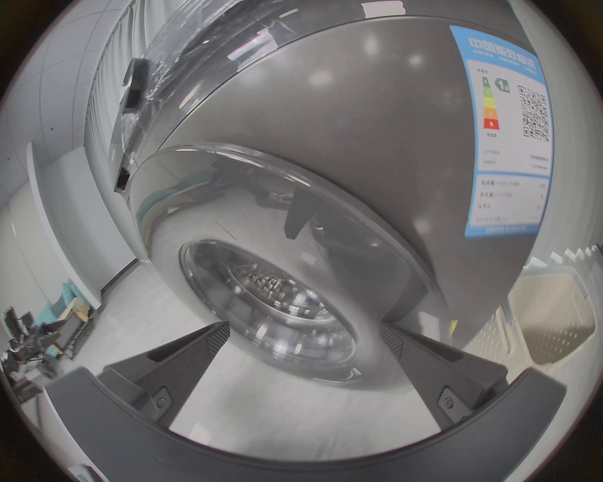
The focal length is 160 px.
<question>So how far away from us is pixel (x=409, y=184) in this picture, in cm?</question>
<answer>It's roughly 6.6 centimeters from the lens.</answer>
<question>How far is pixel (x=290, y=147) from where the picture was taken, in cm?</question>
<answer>The camera is 7.6 centimeters from pixel (x=290, y=147).</answer>
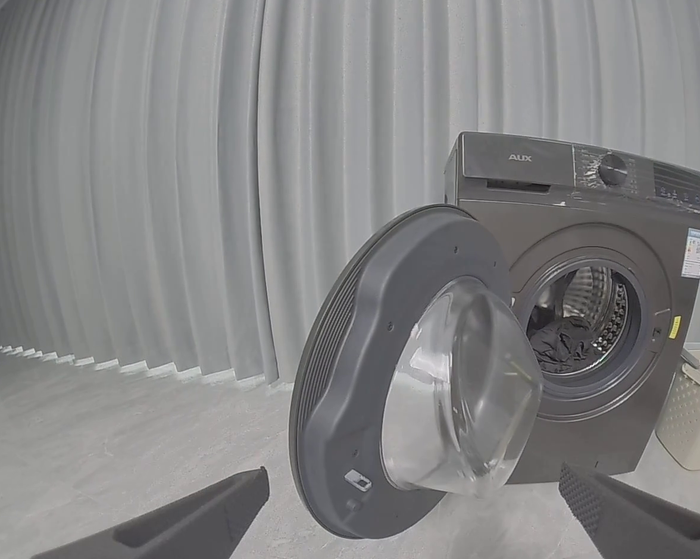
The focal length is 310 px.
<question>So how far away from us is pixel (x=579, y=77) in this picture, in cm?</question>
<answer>It's roughly 81.1 centimeters from the lens.</answer>
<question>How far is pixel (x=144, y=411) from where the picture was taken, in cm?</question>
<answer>The camera is 111.9 centimeters from pixel (x=144, y=411).</answer>
